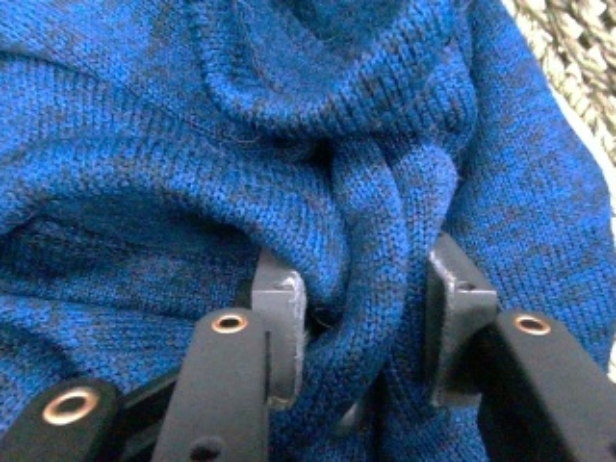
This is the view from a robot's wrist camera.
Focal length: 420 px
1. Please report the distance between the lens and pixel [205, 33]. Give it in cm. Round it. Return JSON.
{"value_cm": 9}
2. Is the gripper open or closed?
The gripper is partly open, with its jaws on either side of a bunched fold of fabric.
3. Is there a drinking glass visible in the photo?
No, there is no drinking glass visible in the photo.
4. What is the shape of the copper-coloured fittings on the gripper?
Round, ring-like
